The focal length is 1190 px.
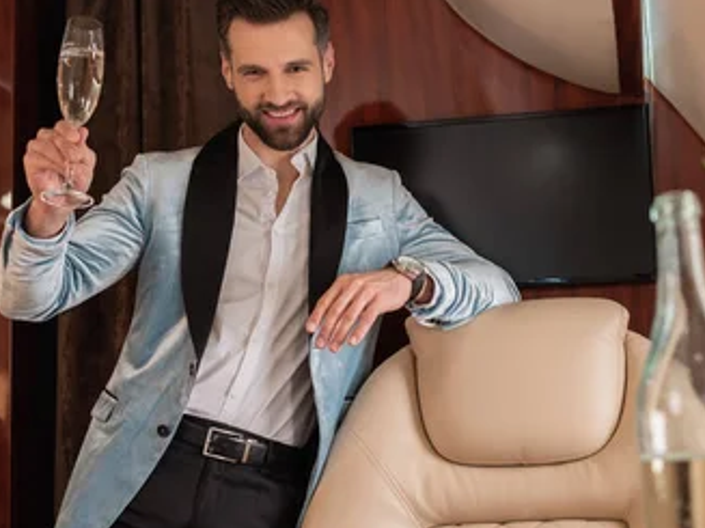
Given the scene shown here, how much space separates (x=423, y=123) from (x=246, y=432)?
3.06 ft

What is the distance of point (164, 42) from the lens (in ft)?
10.4

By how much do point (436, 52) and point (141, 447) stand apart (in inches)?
48.6

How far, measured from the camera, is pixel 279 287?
2.47m

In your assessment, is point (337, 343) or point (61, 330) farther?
point (61, 330)

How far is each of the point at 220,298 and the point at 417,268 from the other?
0.53m

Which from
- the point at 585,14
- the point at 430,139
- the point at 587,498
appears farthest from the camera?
the point at 430,139

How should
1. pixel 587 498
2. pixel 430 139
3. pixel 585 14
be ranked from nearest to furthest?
pixel 587 498
pixel 585 14
pixel 430 139

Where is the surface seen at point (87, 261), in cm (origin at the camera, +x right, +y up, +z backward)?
(-53, 0, -241)

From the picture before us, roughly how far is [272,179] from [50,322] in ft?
3.07

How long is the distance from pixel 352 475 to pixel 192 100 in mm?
1370

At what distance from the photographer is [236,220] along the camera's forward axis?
2.55 metres

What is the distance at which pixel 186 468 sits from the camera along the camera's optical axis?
7.62 feet

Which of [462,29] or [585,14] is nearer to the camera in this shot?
[585,14]

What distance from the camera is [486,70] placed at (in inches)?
114

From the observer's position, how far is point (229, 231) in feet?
8.22

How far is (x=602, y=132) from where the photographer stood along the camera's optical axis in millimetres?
2781

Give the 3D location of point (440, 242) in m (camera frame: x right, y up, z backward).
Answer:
(0.19, 0.05, -2.53)

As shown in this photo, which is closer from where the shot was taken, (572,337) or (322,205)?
(572,337)

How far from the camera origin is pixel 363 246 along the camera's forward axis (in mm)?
2483

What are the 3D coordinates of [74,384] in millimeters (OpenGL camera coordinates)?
(-705, -307, -3043)

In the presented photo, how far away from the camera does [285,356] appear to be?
244cm

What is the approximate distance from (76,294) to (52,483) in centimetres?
91
